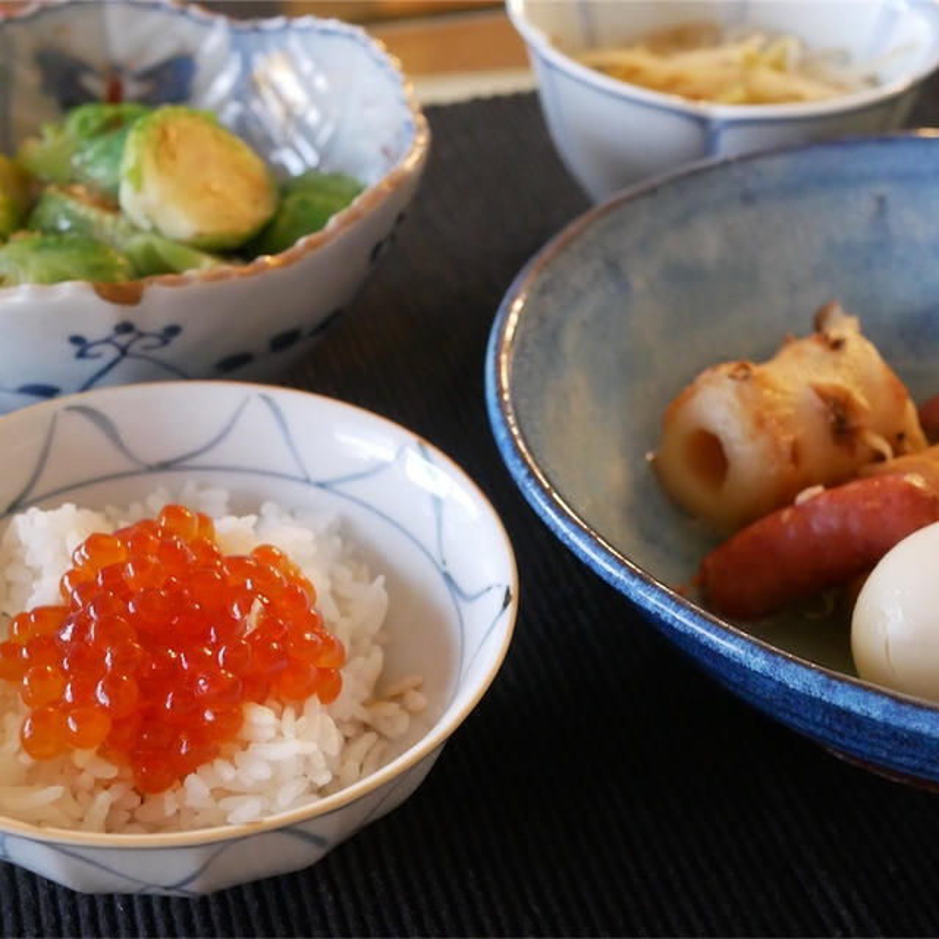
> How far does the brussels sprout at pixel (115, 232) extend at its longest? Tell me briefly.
4.0 cm, roughly.
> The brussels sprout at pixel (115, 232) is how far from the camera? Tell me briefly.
38.9 cm or so.
